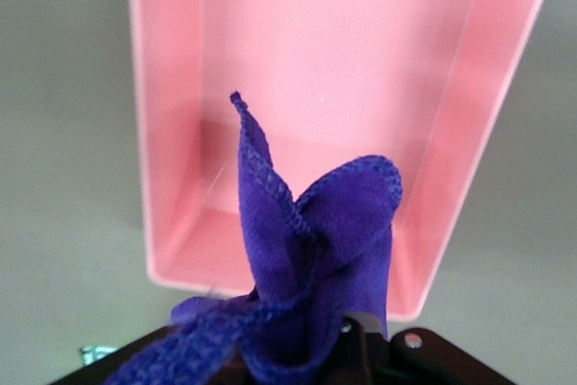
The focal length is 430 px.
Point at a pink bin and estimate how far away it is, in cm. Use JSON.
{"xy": [369, 22], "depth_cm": 35.4}
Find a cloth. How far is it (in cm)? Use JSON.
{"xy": [319, 247], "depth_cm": 15.6}
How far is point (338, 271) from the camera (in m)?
0.151
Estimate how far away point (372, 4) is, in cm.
34.7
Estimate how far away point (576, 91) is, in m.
0.379
